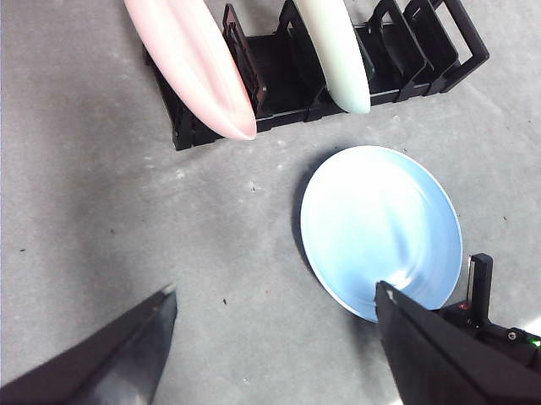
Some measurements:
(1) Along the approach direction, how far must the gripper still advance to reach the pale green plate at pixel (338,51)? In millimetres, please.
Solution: 249mm
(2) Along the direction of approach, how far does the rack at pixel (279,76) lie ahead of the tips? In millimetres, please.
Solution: 380mm
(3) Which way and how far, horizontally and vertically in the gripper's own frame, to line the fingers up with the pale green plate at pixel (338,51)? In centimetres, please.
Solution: right 5.2cm and up 7.8cm
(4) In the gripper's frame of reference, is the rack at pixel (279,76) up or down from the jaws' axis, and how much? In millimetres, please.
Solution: up 53mm
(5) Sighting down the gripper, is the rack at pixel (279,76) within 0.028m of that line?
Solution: no
